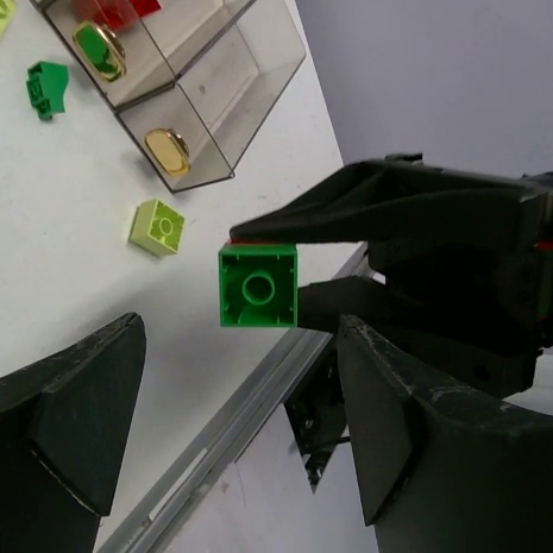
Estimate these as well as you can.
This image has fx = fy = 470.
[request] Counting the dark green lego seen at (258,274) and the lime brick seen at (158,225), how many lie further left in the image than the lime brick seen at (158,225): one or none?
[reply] None
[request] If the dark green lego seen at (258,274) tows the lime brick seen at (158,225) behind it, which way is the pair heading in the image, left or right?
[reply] Right
